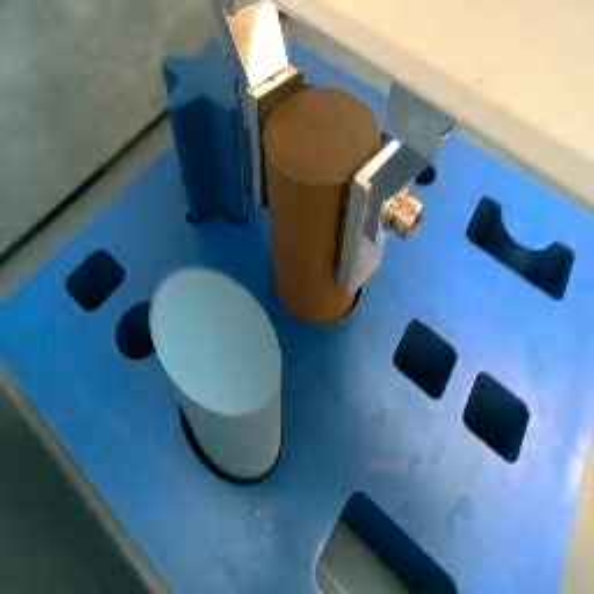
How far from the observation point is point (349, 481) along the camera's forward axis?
0.14 metres

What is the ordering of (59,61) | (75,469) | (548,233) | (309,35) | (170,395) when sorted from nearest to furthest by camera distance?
(170,395), (75,469), (548,233), (59,61), (309,35)

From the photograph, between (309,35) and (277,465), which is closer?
(277,465)

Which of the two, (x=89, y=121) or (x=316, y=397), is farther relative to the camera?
(x=89, y=121)

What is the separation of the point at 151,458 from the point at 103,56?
23.3 cm

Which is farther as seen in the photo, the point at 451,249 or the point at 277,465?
the point at 451,249

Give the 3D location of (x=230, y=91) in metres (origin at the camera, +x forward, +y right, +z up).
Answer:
(0.161, -0.026, 0.070)

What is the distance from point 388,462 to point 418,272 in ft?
0.24

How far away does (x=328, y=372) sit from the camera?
0.519 ft

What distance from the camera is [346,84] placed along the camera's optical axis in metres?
0.25

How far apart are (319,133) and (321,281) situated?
4.3cm

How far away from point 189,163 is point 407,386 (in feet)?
0.42

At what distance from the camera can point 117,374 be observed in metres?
0.15

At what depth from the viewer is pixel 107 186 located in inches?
10.47

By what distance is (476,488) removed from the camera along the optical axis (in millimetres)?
140

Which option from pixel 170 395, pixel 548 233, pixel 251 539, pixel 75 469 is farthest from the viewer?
pixel 548 233

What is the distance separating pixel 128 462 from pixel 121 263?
7.5 cm

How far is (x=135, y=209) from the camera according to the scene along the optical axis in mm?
192

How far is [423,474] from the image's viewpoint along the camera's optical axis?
0.14 metres

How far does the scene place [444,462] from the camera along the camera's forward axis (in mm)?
144

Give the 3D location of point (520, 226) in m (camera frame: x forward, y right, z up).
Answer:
(0.197, 0.127, 0.030)

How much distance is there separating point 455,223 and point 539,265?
0.168ft

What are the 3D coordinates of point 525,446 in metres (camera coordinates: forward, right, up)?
(0.147, 0.096, -0.045)
